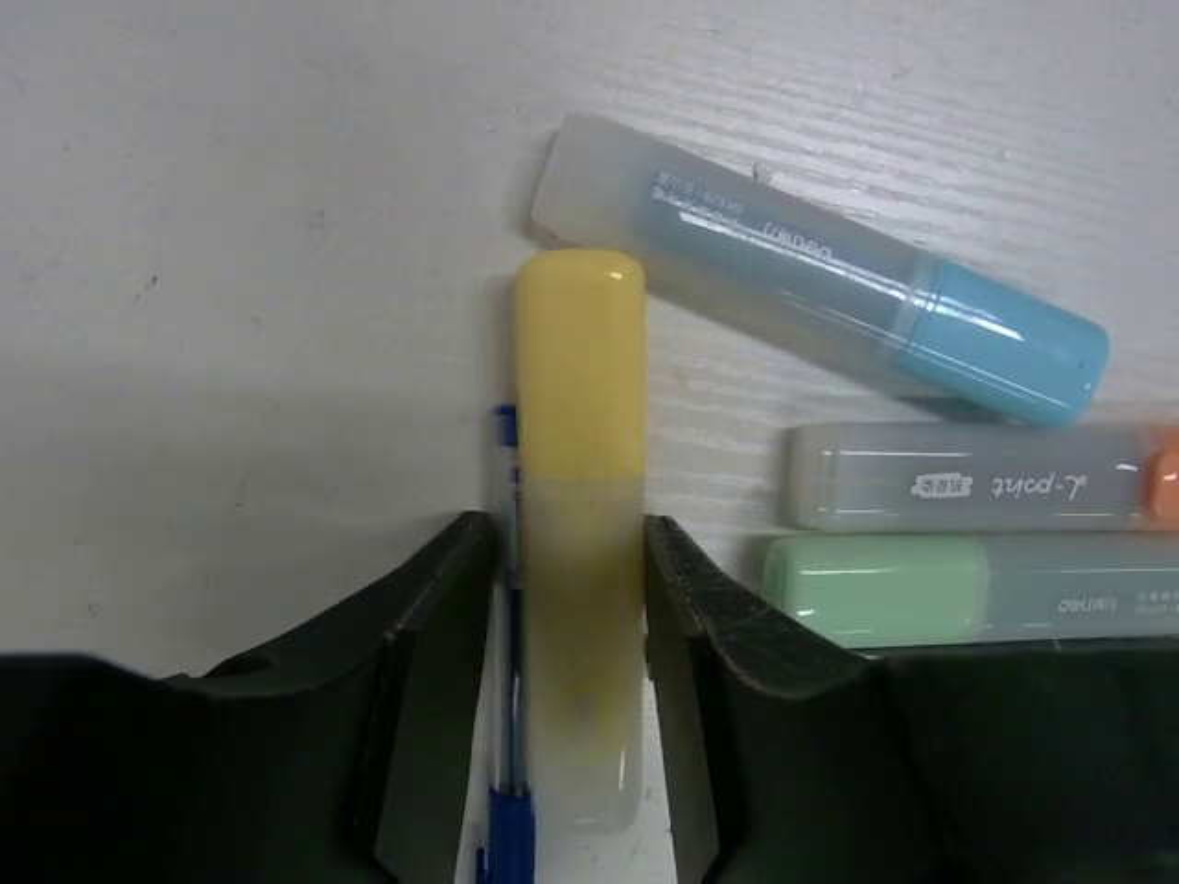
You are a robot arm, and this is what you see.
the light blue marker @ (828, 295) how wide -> about 0.022m
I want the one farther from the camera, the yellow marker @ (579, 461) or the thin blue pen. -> the thin blue pen
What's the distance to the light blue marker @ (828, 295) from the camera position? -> about 0.135m
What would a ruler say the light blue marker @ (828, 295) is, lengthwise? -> about 0.116m
